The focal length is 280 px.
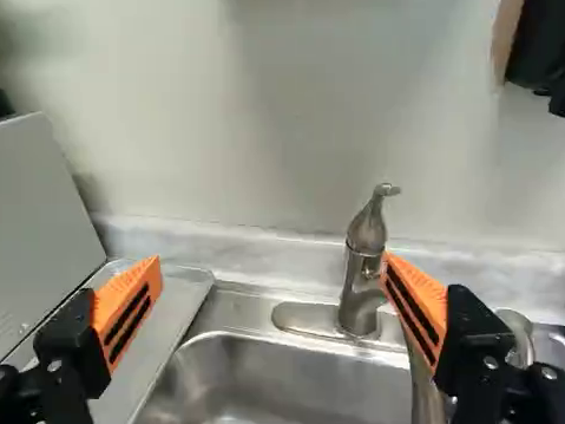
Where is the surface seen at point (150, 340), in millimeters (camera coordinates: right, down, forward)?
(-203, 197, 431)

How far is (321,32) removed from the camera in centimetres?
34.2

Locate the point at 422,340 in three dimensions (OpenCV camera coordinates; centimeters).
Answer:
(6.6, 6.1, 13.9)

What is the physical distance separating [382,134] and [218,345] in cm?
39.8

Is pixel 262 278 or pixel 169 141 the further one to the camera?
pixel 262 278

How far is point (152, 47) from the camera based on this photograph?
1.269ft

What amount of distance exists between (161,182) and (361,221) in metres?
0.36

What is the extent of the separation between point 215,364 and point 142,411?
12.8 centimetres

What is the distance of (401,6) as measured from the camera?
0.32m

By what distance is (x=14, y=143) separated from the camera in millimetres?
369

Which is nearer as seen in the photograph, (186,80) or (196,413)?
(186,80)

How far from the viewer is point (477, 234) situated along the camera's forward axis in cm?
44.3

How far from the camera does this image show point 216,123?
1.405ft

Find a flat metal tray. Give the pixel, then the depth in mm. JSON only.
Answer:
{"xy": [146, 336], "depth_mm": 438}

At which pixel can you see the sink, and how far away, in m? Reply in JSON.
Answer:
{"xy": [273, 398], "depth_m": 0.467}

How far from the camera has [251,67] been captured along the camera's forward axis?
37.8 cm

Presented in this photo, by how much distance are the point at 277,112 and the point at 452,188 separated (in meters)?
0.27

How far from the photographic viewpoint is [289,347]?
42.3cm

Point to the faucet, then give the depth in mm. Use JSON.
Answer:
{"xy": [365, 269], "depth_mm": 358}

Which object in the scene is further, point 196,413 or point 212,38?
point 196,413
